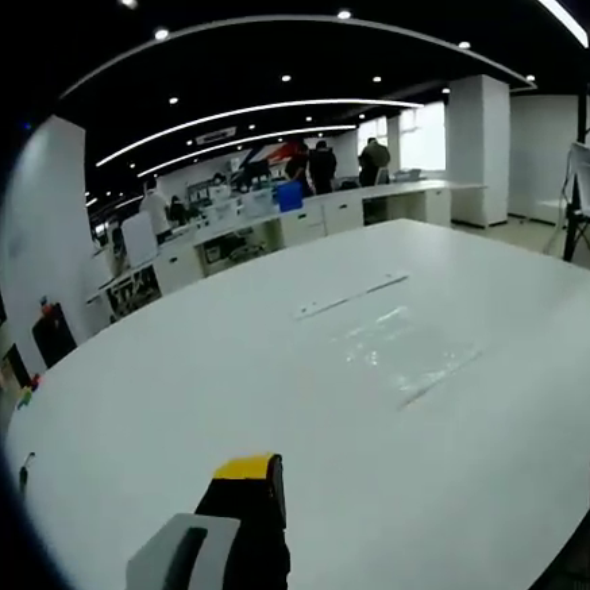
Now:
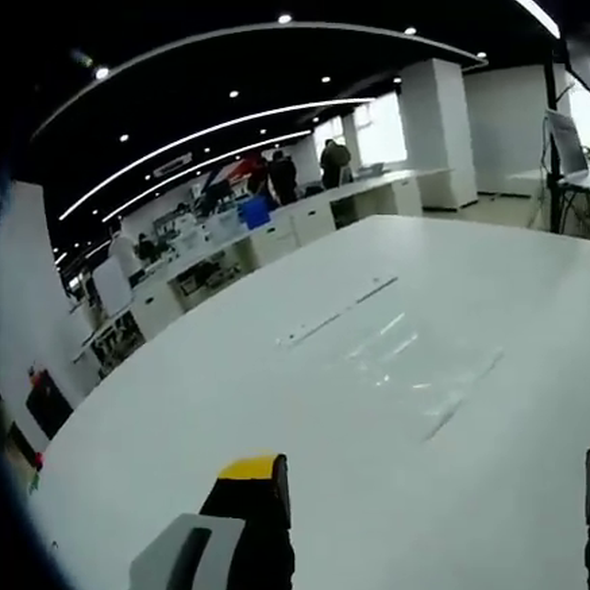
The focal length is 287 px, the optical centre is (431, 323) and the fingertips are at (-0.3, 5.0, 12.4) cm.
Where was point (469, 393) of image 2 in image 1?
[446, 378]
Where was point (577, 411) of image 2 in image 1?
[540, 410]
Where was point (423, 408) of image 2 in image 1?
[400, 385]
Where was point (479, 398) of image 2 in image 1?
[452, 385]
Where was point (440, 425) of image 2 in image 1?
[412, 400]
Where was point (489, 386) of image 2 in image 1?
[464, 377]
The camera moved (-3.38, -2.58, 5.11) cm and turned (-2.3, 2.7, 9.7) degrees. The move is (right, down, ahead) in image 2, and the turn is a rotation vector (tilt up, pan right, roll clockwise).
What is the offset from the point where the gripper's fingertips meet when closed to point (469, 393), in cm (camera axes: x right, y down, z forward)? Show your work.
In image 1: (446, 378)
Lens distortion: small
Corrected for the turn = (446, 378) rotated by (2.3, -2.7, -9.7) degrees = (440, 364)
Parallax in x = 440 - 469 = -29 px
Pixels from centre = 440 - 431 = 9 px
Depth = (focal length · move right - pixels from centre · move ahead) / parallax = (287 · (-3.38) - 9 · 5.11) / (-29) = (-970.06 - 45.99) / (-29) = -1016.05 / (-29) = 35.0 cm
Right of the camera ≈ 4.7 cm
Down from the camera ≈ 8.8 cm
Offset = (right, down, depth) - fingertips = (4.7, 8.8, 35.0) - (-0.3, 5.0, 12.4) = (5.0, 3.8, 22.6) cm
Would the fingertips close on that exact spot? no
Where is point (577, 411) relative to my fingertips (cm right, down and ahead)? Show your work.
In image 1: (540, 410)
Lens distortion: too large to triangulate
Depth ≈ 29.3 cm
Right of the camera ≈ 17.0 cm
Down from the camera ≈ 10.3 cm
Offset = (right, down, depth) - fingertips = (17.0, 10.3, 29.3) - (-0.3, 5.0, 12.4) = (17.3, 5.3, 16.9) cm
Would the fingertips close on that exact spot? no
